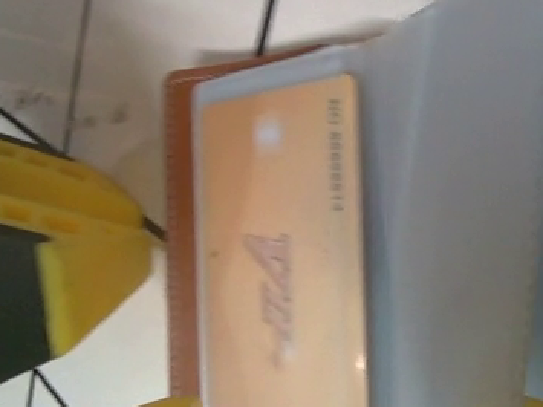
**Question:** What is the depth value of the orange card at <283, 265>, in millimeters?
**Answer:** Around 143 millimeters.

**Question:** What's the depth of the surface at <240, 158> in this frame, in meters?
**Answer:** Somewhere near 0.152 meters.

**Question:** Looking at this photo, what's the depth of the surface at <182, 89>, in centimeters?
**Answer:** Depth: 17.1 centimeters.

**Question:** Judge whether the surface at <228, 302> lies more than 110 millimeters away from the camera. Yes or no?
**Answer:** Yes

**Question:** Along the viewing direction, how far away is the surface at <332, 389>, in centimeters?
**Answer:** Looks like 13.4 centimeters.

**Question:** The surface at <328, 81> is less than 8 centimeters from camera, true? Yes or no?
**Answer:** No

